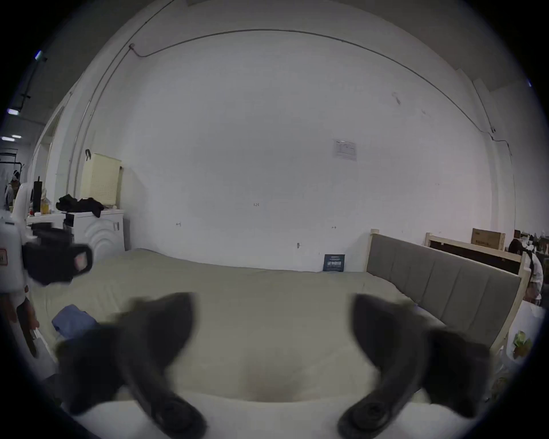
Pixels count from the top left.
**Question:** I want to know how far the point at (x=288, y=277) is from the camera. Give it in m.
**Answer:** The estimated depth of the point at (x=288, y=277) from the camera is 1.064 meters.

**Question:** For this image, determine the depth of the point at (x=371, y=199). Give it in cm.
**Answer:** The camera sees the point at (x=371, y=199) at a depth of 123.4 centimeters.

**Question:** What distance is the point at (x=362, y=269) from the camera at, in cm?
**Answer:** The estimated depth of the point at (x=362, y=269) from the camera is 127.5 centimeters.

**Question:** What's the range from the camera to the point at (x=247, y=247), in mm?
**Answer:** Seen from the camera, the point at (x=247, y=247) lies at a depth of 1242 millimeters.

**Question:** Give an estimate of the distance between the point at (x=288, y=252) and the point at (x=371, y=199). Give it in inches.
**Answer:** distance from the point at (x=288, y=252) to the point at (x=371, y=199) is roughly 33.3 inches

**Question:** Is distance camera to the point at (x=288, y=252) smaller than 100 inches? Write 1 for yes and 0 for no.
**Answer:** 1

